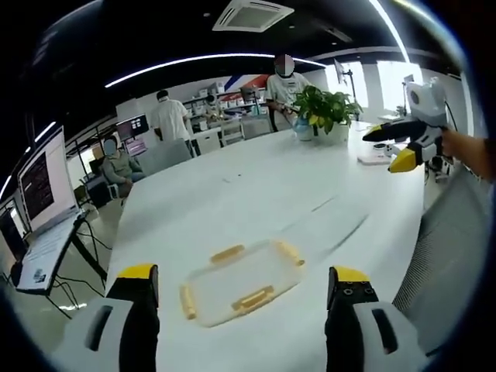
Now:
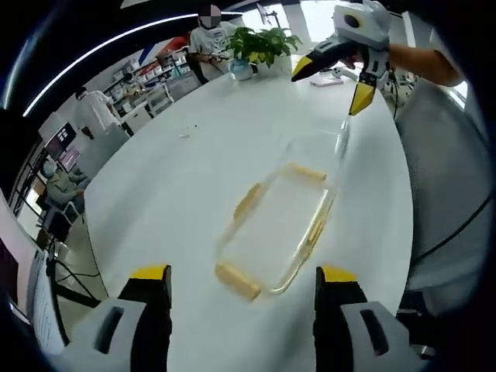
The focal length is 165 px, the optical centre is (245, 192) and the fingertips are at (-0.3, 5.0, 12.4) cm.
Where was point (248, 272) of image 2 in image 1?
[197, 301]
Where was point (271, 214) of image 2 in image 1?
[239, 272]
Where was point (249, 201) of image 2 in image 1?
[229, 255]
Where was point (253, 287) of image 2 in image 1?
[190, 310]
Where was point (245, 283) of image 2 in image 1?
[188, 305]
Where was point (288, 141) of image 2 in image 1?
[295, 220]
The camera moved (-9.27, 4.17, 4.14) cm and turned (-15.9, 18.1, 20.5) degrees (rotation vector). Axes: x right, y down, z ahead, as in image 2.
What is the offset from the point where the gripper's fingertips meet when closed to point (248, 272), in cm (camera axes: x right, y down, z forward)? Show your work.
Same point in image 1: (197, 301)
Lens distortion: significant, but it mostly cancels in the depth
Without the rotation = (197, 301) rotated by (15.9, -18.1, -20.5) degrees = (181, 270)
Parallax in x = 181 - 248 = -67 px
Pixels from centre = 181 - 245 = -64 px
Depth = (focal length × move right - pixels from centre × move ahead) / parallax = (165 × (-9.27) - (-64) × 4.14) / (-67) = (-1529.55 - (-264.96)) / (-67) = -1264.59 / (-67) = 18.9 cm
Right of the camera ≈ 0.3 cm
Down from the camera ≈ 10.1 cm
From the fingertips = (right, down, depth) - fingertips = (0.3, 10.1, 18.9) - (-0.3, 5.0, 12.4) = (0.6, 5.1, 6.5) cm
Is that point where the fingertips would close? no
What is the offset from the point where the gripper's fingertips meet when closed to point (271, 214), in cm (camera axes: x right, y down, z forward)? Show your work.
Same point in image 1: (239, 272)
Lens distortion: small
Without the rotation = (239, 272) rotated by (15.9, -18.1, -20.5) degrees = (208, 230)
Parallax in x = 208 - 271 = -63 px
Pixels from centre = 208 - 245 = -37 px
Depth = (focal length × move right - pixels from centre × move ahead) / parallax = (165 × (-9.27) - (-37) × 4.14) / (-63) = (-1529.55 - (-153.18)) / (-63) = -1376.37 / (-63) = 21.8 cm
Right of the camera = (x - centre x) × depth / focal length = (271 - 245) × 21.8 / 165 = 3.4 cm
Down from the camera = (y - centre y) × depth / focal length = (214 - 192) × 21.8 / 165 = 2.9 cm
From the fingertips = (right, down, depth) - fingertips = (3.4, 2.9, 21.8) - (-0.3, 5.0, 12.4) = (3.7, -2.1, 9.4) cm
Is that point where the fingertips would close? no
